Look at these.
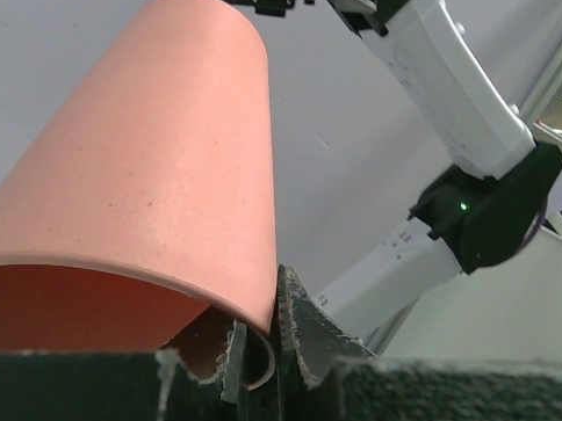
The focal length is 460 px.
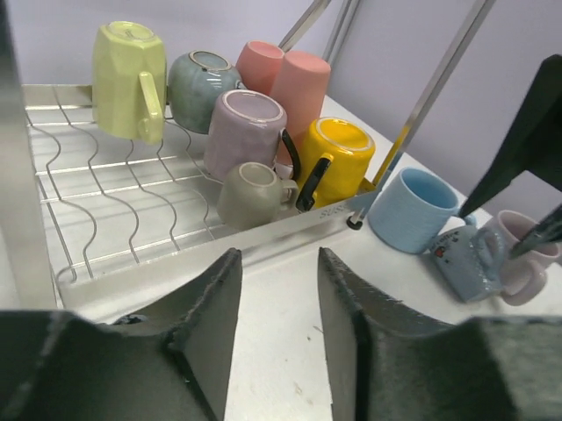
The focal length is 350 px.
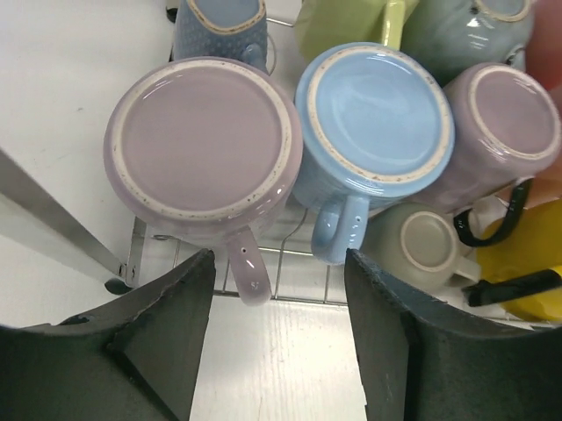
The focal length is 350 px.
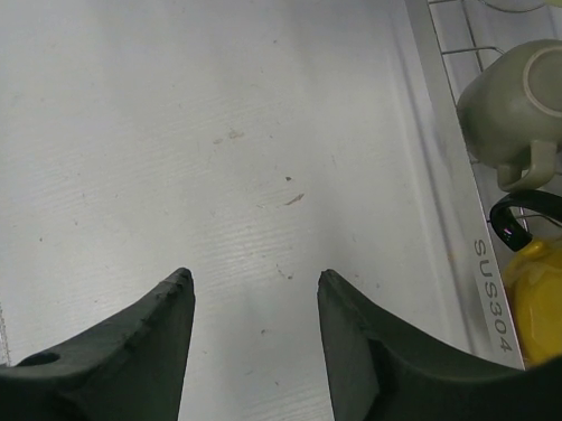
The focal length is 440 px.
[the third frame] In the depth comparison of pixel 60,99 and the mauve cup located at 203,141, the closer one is the mauve cup located at 203,141.
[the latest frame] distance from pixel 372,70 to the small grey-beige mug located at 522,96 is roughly 13.0 centimeters
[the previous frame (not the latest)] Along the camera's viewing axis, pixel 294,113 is 17.9 centimeters out.
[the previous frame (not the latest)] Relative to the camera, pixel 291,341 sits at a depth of 27.5 centimeters.
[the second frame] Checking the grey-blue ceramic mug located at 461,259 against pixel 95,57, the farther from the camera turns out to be the grey-blue ceramic mug located at 461,259.
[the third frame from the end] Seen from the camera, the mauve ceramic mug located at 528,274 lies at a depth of 43.1 centimeters.
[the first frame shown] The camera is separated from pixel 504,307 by 84.7 centimeters.
